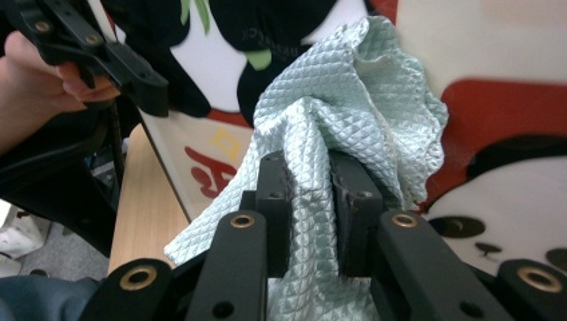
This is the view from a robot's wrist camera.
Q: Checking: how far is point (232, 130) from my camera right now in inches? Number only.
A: 5.4
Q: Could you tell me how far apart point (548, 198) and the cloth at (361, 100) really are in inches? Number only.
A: 2.2
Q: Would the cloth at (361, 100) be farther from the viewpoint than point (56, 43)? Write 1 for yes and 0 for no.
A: 0
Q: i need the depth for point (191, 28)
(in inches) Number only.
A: 4.5
